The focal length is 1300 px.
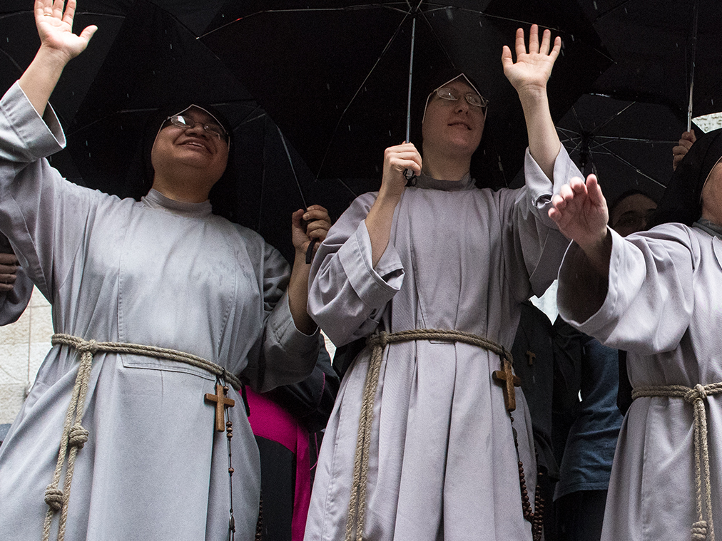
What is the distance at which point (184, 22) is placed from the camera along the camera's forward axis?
4127mm

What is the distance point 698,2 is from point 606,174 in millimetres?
917

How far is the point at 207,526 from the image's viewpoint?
355 centimetres

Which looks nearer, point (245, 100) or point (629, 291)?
point (629, 291)

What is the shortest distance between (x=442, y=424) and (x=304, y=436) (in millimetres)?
1545

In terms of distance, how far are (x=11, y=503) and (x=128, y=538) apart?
0.30 m

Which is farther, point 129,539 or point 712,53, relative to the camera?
point 712,53

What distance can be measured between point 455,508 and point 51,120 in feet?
5.07

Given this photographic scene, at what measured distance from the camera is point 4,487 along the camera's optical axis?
11.3 ft

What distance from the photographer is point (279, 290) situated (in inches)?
155

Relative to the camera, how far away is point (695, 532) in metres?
3.13

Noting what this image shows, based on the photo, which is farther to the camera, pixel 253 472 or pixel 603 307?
pixel 253 472

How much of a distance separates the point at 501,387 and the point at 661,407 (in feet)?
1.43

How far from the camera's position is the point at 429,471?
10.9 feet

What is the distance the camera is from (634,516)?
3294 mm

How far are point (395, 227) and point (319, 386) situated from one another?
51.1 inches

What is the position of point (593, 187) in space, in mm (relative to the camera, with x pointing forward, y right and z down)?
(3181, 574, -206)

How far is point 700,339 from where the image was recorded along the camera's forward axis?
3.33 metres

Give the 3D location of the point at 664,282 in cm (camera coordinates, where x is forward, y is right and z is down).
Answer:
(334, 80, 3)

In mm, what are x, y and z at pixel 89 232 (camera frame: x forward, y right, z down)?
(3734, -740, -103)

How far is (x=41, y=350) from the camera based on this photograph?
319 inches
